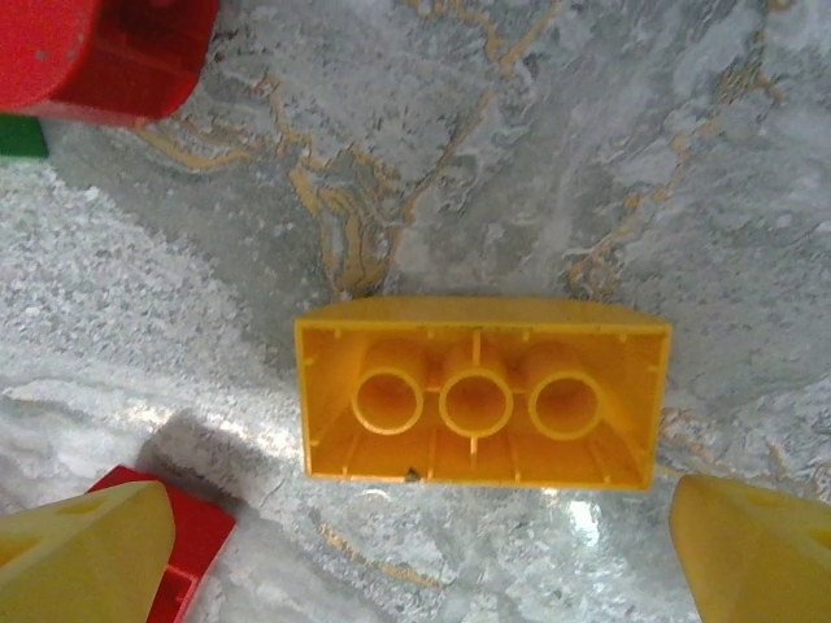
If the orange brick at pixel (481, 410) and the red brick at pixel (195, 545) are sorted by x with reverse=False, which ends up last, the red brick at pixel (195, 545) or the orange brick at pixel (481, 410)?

the orange brick

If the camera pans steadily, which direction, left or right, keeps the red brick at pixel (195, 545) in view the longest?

left

